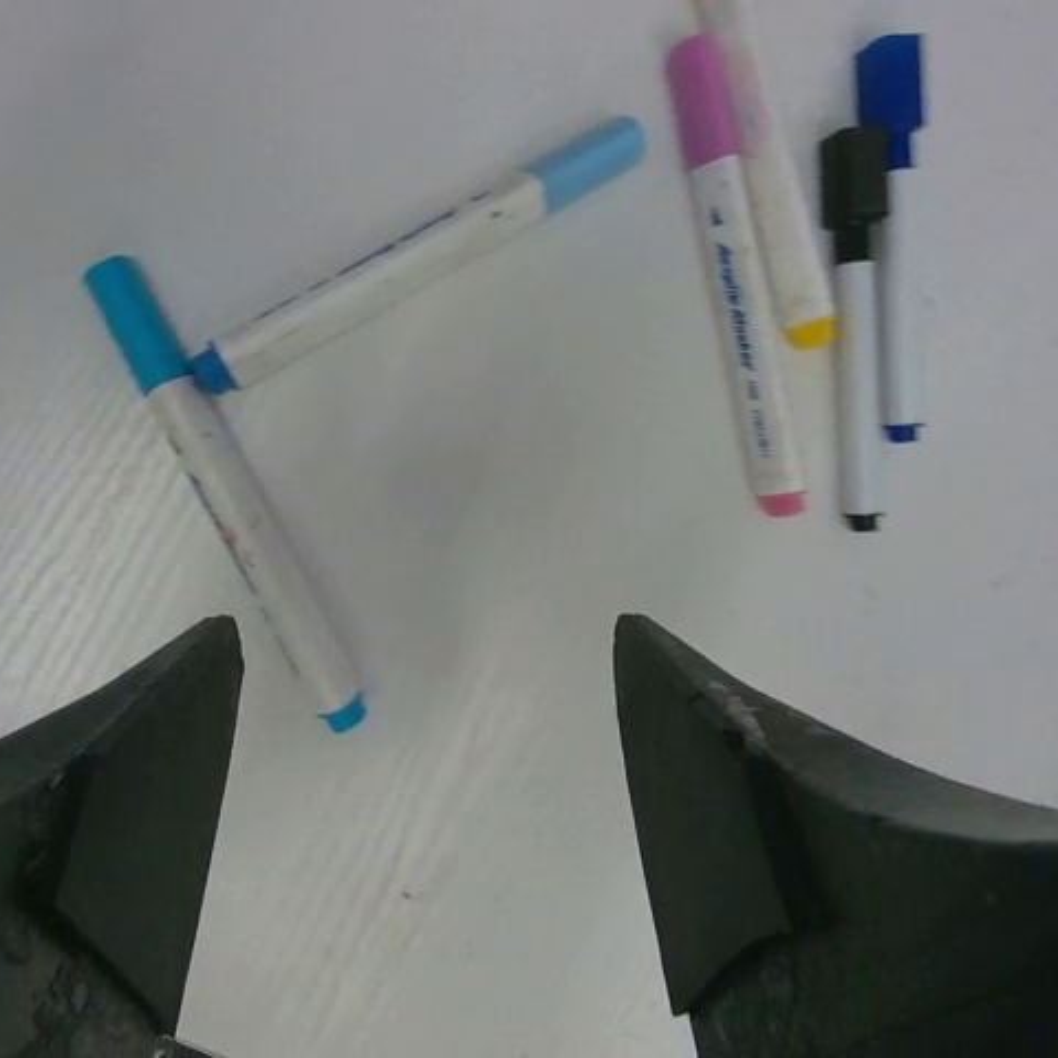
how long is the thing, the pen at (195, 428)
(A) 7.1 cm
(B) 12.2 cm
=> B
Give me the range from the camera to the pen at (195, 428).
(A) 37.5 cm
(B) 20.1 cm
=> B
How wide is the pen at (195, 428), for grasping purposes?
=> 1.3 cm.
